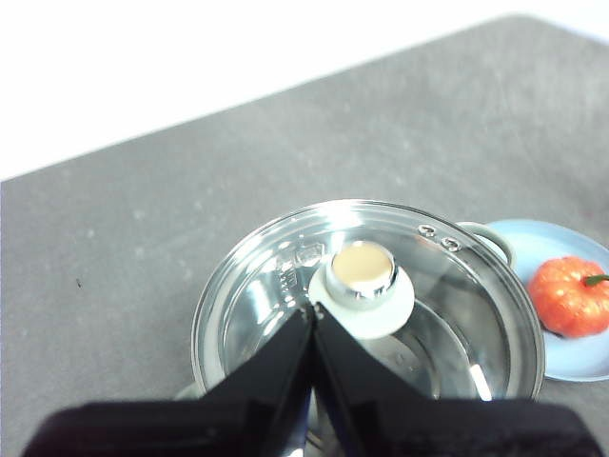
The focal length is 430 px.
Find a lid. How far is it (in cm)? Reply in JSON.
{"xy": [460, 335], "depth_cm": 36.7}
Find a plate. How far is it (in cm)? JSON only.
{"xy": [578, 359], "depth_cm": 42.4}
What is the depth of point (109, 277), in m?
0.534
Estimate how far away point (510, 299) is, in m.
0.325
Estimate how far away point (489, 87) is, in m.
0.803
